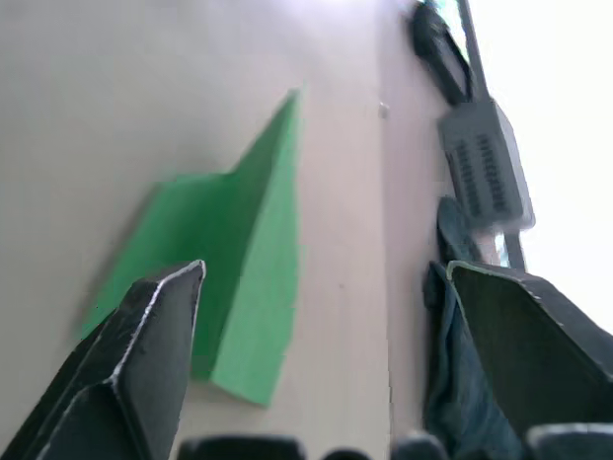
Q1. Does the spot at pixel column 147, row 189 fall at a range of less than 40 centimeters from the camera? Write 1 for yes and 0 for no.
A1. 1

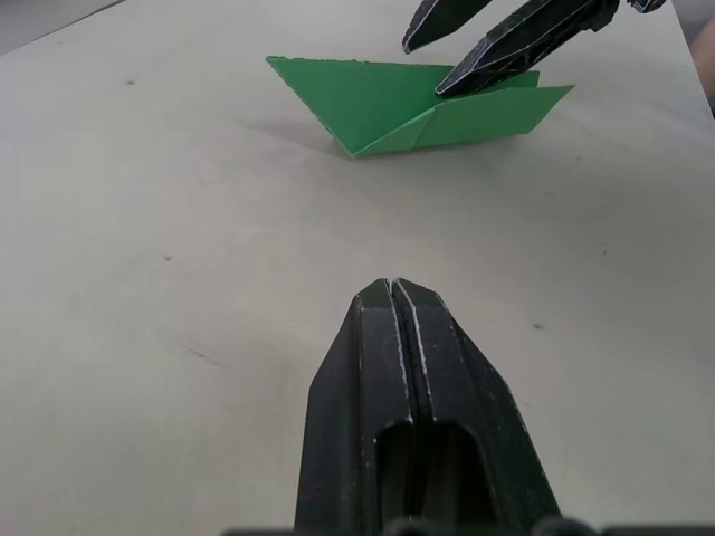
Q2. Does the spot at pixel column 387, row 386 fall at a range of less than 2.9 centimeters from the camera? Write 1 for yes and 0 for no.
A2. 0

